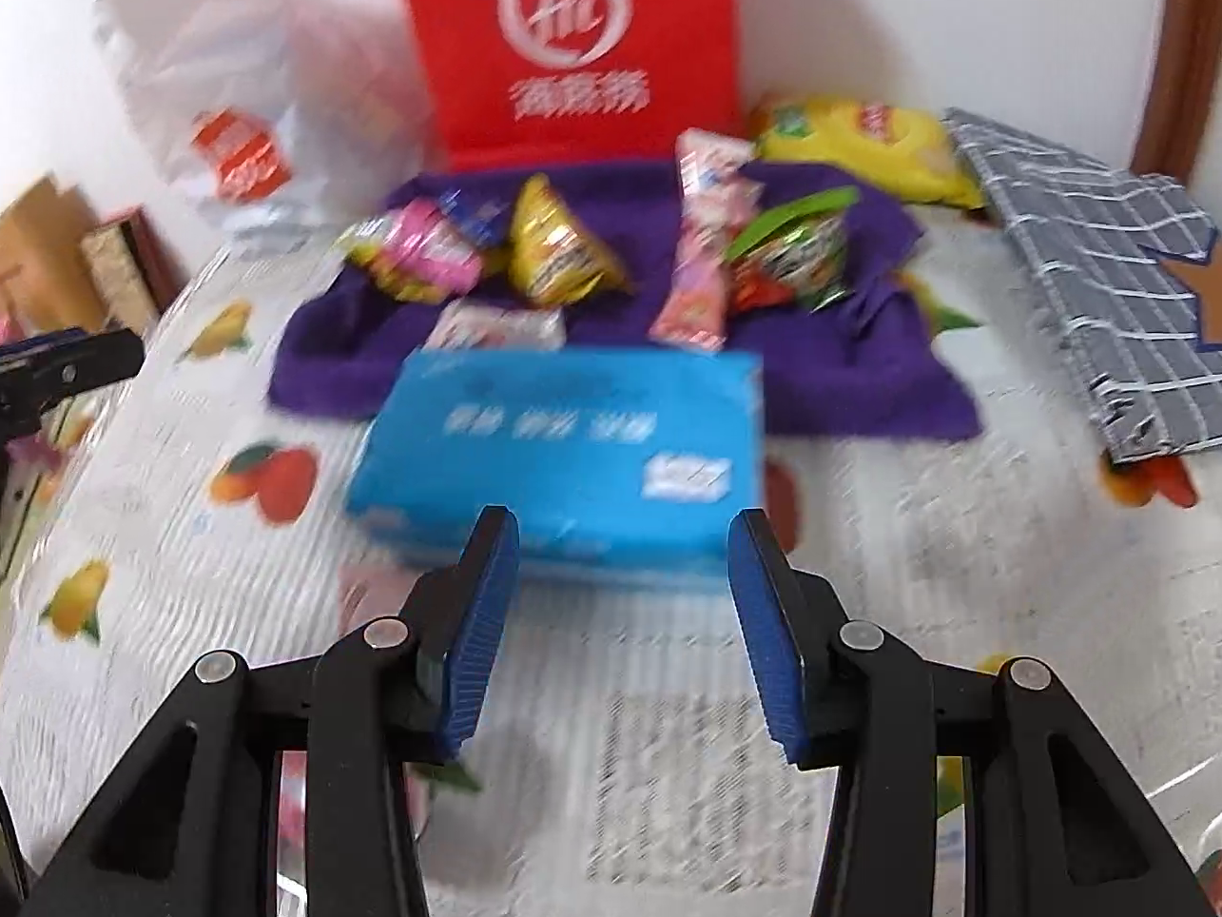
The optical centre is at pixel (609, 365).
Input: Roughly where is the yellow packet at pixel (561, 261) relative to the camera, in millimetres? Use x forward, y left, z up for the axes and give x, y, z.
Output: 317, 35, 62
